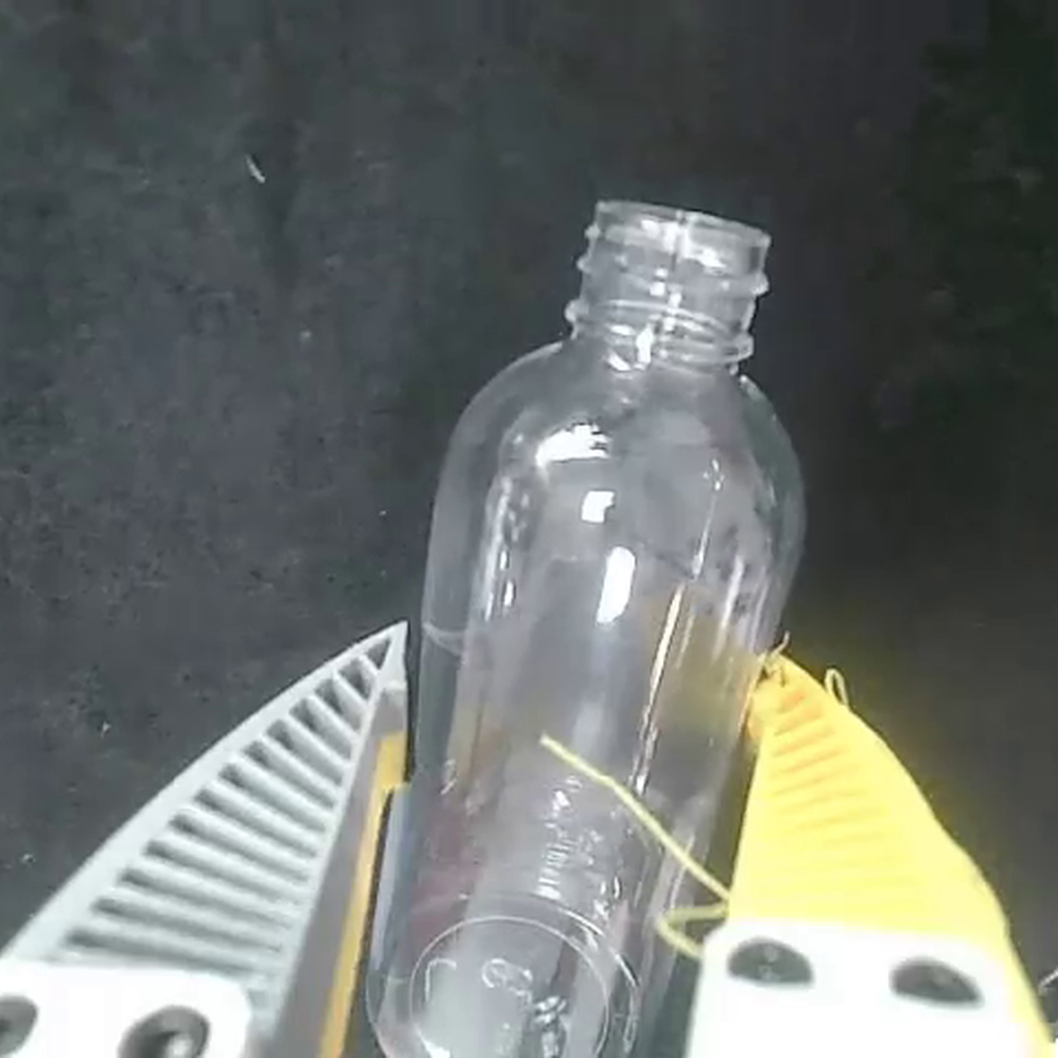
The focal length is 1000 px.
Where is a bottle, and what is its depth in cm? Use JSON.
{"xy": [618, 527], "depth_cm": 9.9}
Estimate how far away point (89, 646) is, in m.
0.149
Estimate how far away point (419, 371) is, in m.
0.131
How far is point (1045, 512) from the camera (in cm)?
13.8
